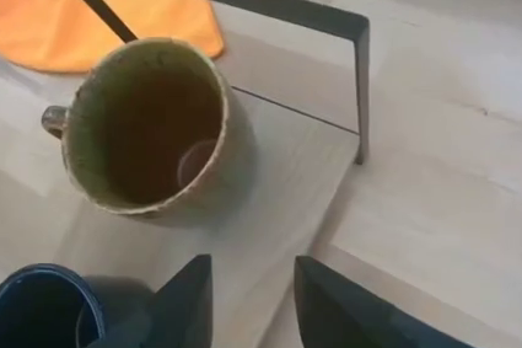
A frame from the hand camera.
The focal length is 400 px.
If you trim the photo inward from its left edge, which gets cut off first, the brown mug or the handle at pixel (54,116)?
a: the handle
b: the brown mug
a
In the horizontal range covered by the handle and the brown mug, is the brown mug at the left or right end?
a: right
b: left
a
